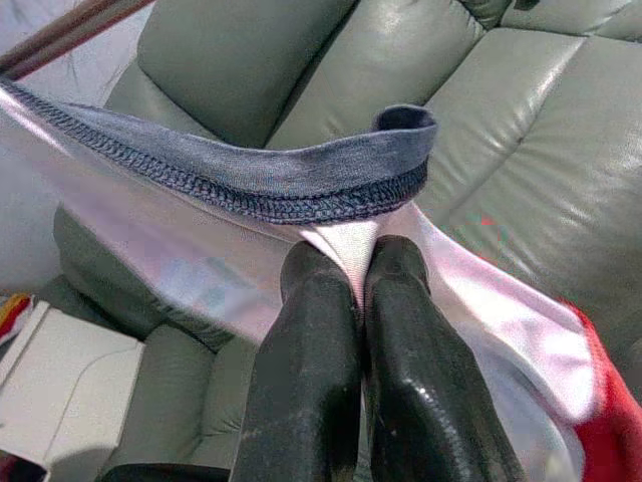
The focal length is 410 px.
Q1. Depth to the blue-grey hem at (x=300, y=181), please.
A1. ~3.4 inches

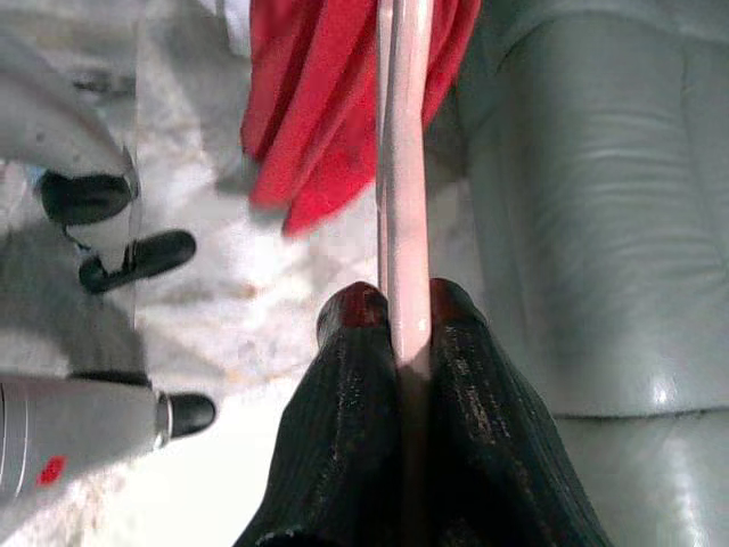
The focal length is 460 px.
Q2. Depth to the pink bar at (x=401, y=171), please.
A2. ~3.3 inches

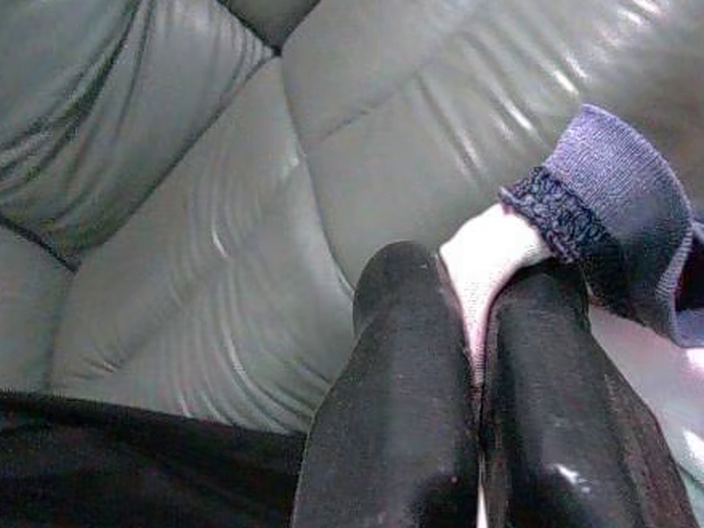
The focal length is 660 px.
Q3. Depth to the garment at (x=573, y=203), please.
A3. ~3.1 inches

